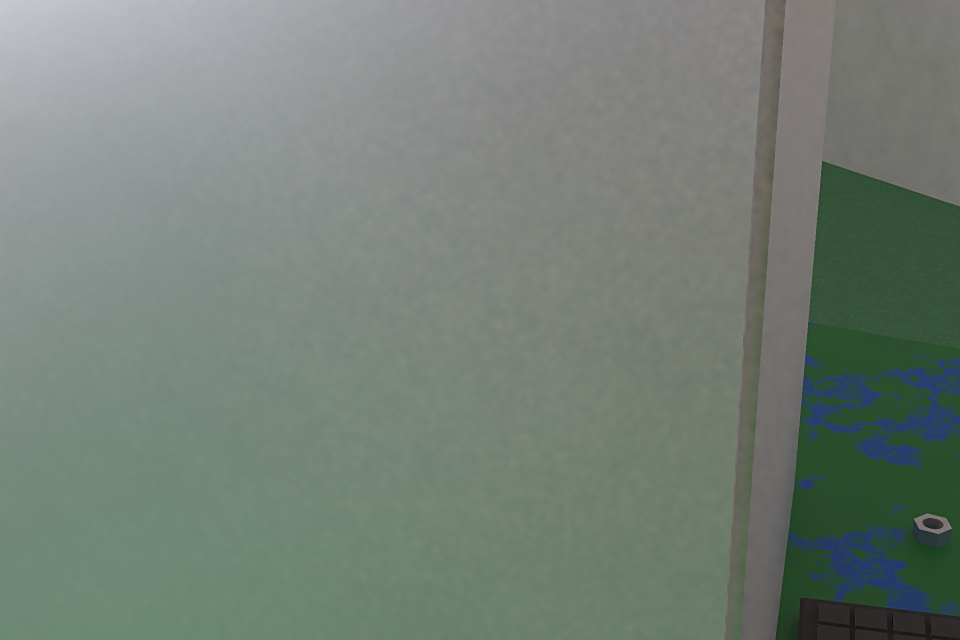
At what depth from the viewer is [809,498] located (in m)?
0.867

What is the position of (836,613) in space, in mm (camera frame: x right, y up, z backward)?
(188, -155, -732)

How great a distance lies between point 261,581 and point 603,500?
0.310ft

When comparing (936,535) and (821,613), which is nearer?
(821,613)

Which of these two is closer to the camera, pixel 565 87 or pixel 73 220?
pixel 565 87

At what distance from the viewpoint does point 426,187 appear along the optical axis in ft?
0.967

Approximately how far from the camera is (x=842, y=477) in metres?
0.889

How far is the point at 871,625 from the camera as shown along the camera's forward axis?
2.368ft

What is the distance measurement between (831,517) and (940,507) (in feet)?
0.229

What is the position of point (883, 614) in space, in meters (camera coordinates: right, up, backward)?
(0.213, -0.155, -0.730)

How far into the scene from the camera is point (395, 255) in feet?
0.995

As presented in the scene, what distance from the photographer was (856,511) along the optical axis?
2.797 feet

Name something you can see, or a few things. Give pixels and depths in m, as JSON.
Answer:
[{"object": "nut", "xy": [932, 530], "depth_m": 0.813}]

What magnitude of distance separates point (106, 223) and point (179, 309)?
26 millimetres

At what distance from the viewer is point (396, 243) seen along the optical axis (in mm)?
302

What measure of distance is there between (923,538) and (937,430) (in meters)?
0.147

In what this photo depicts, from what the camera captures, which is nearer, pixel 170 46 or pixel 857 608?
pixel 170 46

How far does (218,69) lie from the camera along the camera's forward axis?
0.296 meters
